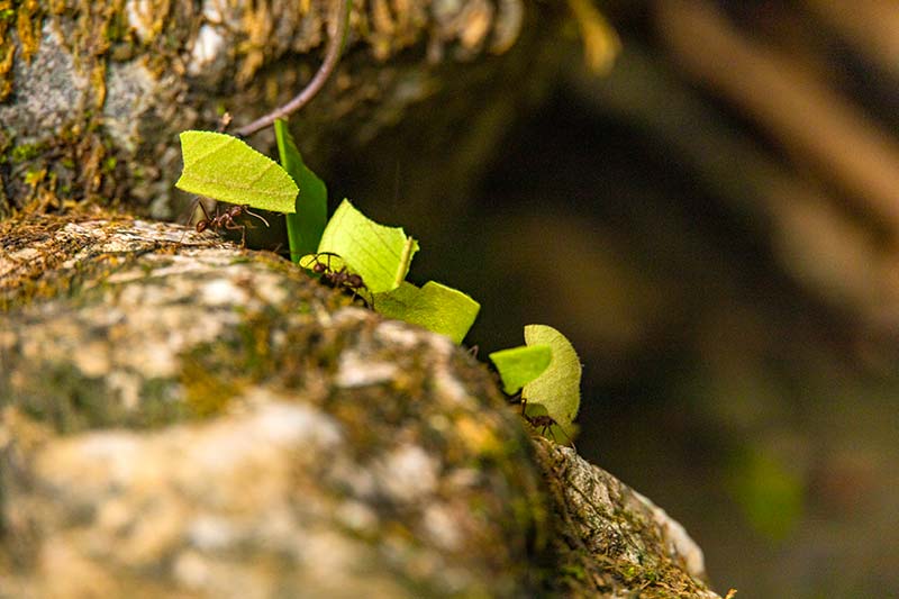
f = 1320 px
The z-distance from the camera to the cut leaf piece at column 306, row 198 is 158mm.
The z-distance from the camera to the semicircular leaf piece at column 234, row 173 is 149mm.
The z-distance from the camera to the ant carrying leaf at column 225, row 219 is 162mm.
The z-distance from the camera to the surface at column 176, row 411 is 117mm.
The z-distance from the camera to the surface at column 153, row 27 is 178mm.
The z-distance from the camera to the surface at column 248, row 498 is 110mm.
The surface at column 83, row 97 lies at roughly 176mm from the camera.
